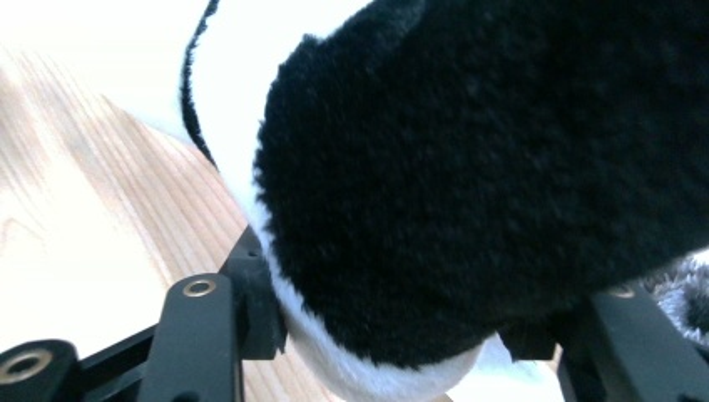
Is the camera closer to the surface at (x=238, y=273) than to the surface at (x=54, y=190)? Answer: yes
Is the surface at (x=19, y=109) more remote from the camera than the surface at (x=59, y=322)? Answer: yes
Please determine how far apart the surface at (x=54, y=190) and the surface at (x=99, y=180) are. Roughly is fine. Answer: 0.02 metres
